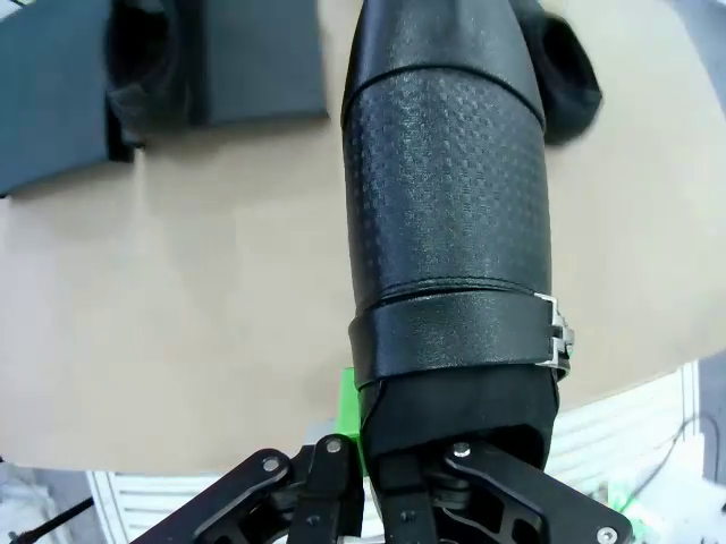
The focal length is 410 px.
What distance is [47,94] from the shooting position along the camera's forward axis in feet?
1.060

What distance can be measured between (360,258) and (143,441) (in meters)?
0.400

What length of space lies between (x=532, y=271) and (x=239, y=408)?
1.168ft

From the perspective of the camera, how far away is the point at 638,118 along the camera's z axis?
0.449 metres

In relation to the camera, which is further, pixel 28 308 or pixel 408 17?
pixel 28 308

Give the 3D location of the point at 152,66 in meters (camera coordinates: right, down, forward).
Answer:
(-0.168, -0.168, 0.262)

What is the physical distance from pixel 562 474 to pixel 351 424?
0.572 meters

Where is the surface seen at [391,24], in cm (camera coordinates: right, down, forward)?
(0.8, -8.4, 11.7)

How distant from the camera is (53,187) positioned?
40.0 centimetres

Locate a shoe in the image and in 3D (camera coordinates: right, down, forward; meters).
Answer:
[146,68], at (-0.173, -0.166, 0.260)

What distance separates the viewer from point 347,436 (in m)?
0.111

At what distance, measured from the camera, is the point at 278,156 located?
41.8cm

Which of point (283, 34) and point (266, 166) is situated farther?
point (266, 166)

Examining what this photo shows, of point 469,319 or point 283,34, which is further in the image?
point 283,34

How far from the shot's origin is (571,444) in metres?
0.537

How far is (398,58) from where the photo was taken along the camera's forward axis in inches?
4.51

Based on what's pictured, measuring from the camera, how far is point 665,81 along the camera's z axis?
460mm

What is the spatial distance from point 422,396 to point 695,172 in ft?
2.013
